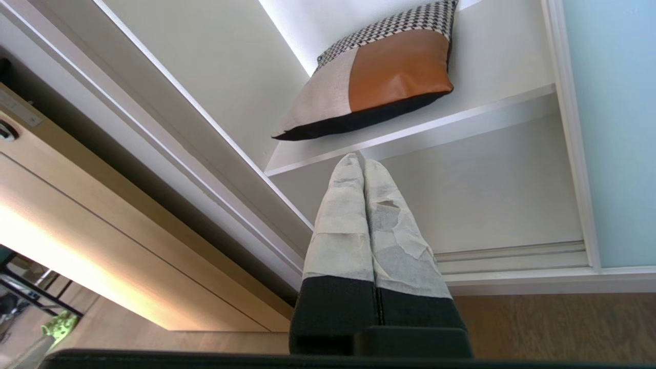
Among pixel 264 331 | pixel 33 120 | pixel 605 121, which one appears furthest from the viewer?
pixel 264 331

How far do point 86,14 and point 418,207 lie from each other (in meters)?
1.01

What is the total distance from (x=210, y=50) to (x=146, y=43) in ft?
0.54

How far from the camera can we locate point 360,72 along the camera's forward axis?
68.3 cm

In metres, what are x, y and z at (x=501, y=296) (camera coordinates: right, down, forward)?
(0.463, 0.297, 0.884)

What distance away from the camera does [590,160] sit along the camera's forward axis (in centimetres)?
53.7

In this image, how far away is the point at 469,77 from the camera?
657 millimetres

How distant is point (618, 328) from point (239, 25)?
1.19 m

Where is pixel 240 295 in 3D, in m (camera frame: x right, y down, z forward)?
(-0.276, 0.336, 1.007)

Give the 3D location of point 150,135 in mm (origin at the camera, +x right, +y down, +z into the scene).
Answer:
(-400, -113, 729)

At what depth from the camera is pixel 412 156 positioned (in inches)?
52.59

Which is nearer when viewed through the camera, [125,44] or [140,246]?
[125,44]

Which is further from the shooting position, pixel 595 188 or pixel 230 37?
pixel 230 37

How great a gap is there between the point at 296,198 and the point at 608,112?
74.7 centimetres

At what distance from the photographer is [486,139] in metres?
1.17

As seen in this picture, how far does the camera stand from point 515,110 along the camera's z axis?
3.603 feet

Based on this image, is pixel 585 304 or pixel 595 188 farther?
pixel 585 304

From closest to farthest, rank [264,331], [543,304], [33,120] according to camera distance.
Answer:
[33,120] < [543,304] < [264,331]

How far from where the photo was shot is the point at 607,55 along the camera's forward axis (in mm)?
424

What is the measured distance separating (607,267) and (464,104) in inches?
19.89

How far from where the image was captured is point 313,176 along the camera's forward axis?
1089 millimetres

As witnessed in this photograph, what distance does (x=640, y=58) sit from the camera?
1.379 feet

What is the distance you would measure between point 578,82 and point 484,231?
1.897ft
